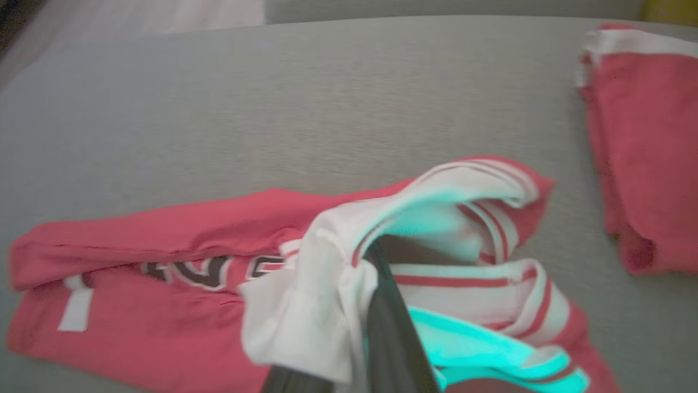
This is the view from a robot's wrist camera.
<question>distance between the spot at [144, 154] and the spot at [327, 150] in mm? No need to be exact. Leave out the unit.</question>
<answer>186</answer>
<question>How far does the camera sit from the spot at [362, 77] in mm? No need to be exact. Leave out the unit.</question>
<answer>238</answer>
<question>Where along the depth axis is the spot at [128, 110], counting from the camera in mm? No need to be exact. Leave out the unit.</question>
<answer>288</answer>
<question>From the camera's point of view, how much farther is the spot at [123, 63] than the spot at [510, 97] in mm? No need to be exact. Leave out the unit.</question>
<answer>126</answer>
